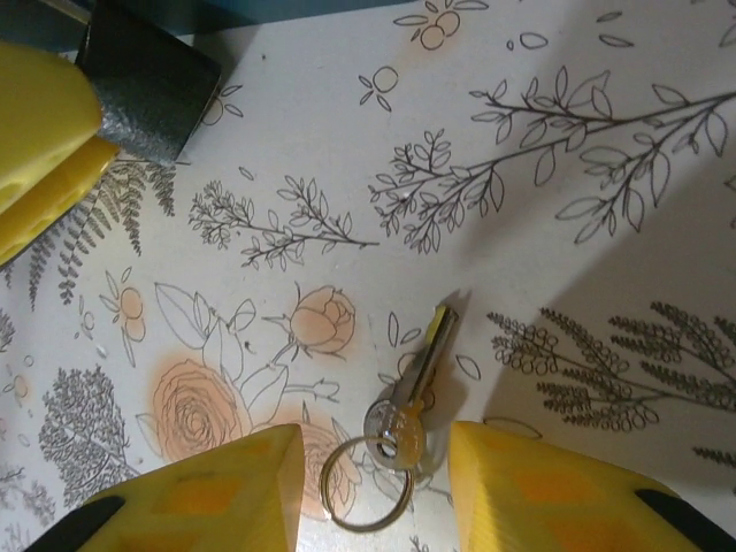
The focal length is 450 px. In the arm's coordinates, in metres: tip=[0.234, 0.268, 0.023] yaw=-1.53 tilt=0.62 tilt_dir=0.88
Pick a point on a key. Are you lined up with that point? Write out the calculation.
Key: at (416, 373)
Where the gripper would land if lowered straight down: (392, 434)
Gap right in the image ≈ 0.005 m
Gap up in the image ≈ 0.013 m
Image right, in the arm's axes = (cos(yaw), sin(yaw)) = (cos(-1.53), sin(-1.53)) = (0.041, -0.999)
Image up, in the arm's axes = (-sin(yaw), cos(yaw)) = (0.999, 0.041)
Move = gap right × image right + gap up × image up = 0.005 × (0.041, -0.999) + 0.013 × (0.999, 0.041) = (0.013, -0.004) m
New position = tip + move = (0.234, 0.268) + (0.013, -0.004) = (0.247, 0.264) m
Distance to move = √(0.013² + (-0.004)²) = 0.014 m
Lined up (within 0.02 m)? 0.014 < 0.02, so yes
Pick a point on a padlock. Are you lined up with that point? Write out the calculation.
Padlock: at (147, 71)
Where the gripper would land if lowered straight down: (392, 434)
Gap right in the image ≈ -0.051 m
Gap up in the image ≈ 0.083 m
Image right, in the arm's axes = (cos(yaw), sin(yaw)) = (cos(-1.53), sin(-1.53)) = (0.041, -0.999)
Image up, in the arm's axes = (-sin(yaw), cos(yaw)) = (0.999, 0.041)
Move = gap right × image right + gap up × image up = -0.051 × (0.041, -0.999) + 0.083 × (0.999, 0.041) = (0.081, 0.054) m
New position = tip + move = (0.234, 0.268) + (0.081, 0.054) = (0.315, 0.322) m
Distance to move = √(0.081² + 0.054²) = 0.097 m
Lined up (within 0.02 m)? 0.097 ≥ 0.02, so no
